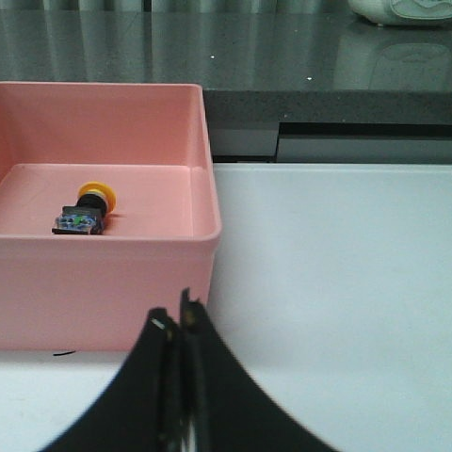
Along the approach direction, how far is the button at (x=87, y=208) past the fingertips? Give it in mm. 302 millimetres
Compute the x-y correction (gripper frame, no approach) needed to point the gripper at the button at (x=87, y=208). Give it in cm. 8.1 centimetres to the left / 7.3 centimetres down
